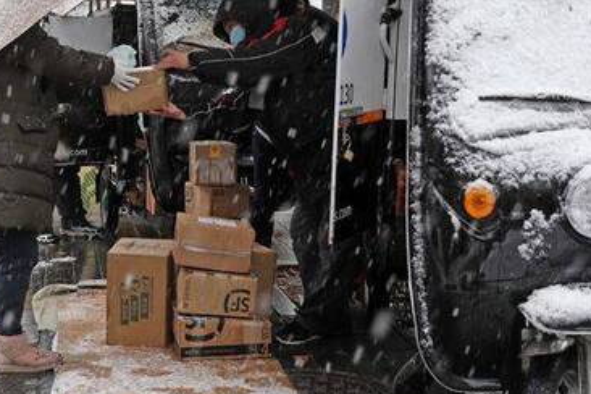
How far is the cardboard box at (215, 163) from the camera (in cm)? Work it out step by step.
Edges: (188, 163), (237, 163)
Physical size ~ 26.6 cm
Size in the image = 237 - 188 = 49 px
Focal length ~ 1090 px
Distance = focal length * physical size / size in the image = 1090 * 26.6 / 49 = 591.7 cm
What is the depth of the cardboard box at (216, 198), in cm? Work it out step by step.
Edges: (184, 200), (249, 202)
Physical size ~ 35.5 cm
Size in the image = sqrt((249 - 184)**2 + (202 - 200)**2) = 65 px
Distance = focal length * physical size / size in the image = 1090 * 35.5 / 65 = 595.3 cm
